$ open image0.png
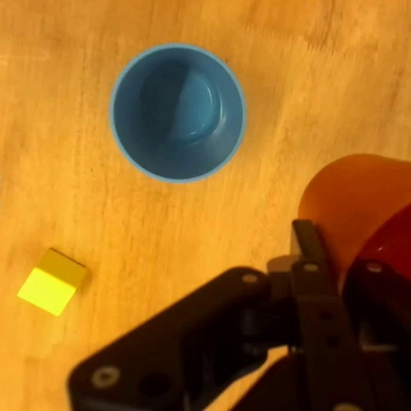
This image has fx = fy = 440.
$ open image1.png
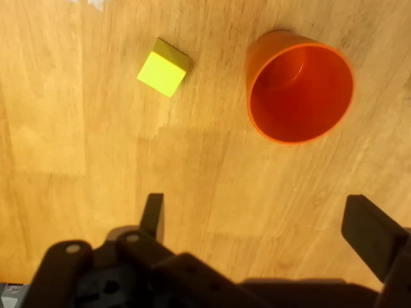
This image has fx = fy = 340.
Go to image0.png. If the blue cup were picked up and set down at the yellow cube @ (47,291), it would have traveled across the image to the left.
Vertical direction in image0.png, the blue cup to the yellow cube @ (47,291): down.
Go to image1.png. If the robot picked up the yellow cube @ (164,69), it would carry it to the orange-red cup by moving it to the right in the frame.
